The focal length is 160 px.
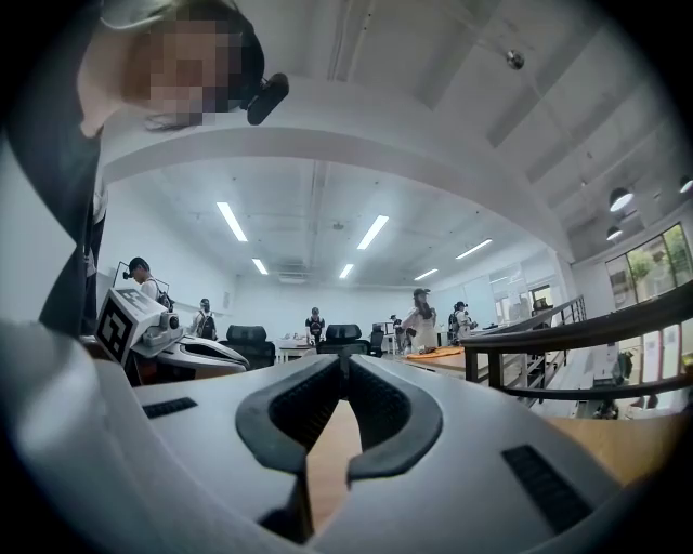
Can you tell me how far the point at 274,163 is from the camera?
2377 mm

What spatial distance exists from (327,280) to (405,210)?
388.2 cm

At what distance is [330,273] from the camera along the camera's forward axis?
6532 mm

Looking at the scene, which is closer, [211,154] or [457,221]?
[211,154]

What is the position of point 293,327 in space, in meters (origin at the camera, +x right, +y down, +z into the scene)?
(-1.890, 1.894, 5.756)

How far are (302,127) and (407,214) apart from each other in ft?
12.683

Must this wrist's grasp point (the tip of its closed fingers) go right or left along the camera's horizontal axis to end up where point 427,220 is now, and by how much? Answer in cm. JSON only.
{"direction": "right", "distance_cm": 233.9}

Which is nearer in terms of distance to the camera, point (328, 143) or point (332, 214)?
point (328, 143)

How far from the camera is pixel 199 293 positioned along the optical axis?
13.033ft

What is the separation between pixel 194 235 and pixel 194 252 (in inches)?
19.74

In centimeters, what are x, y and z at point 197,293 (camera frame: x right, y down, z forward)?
(-436.1, 52.5, 387.4)

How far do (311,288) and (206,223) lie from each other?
4.137m

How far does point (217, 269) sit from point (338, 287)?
452.4 centimetres

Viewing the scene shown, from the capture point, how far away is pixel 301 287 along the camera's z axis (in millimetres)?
6268

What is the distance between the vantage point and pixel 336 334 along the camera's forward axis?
5.283 ft

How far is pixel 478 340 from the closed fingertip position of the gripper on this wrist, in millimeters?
868

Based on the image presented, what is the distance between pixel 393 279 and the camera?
22.602ft

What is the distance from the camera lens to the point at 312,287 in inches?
248.98

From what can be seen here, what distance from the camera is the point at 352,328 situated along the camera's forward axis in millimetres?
1674

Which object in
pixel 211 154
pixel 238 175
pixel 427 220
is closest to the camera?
pixel 211 154

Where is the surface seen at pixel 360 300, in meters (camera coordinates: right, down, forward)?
(0.583, 0.962, 6.427)

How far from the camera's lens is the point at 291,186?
2898 mm

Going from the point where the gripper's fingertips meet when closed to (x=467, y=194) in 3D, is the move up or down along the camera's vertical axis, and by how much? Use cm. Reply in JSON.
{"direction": "up", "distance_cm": 85.0}

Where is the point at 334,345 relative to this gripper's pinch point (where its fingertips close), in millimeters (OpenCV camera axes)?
(-103, 629, 1422)

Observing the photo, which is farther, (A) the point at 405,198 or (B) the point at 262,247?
(B) the point at 262,247

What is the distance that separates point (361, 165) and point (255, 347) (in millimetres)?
1812

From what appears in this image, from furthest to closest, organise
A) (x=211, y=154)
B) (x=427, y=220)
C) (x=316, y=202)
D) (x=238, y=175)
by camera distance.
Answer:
(x=427, y=220) → (x=316, y=202) → (x=238, y=175) → (x=211, y=154)
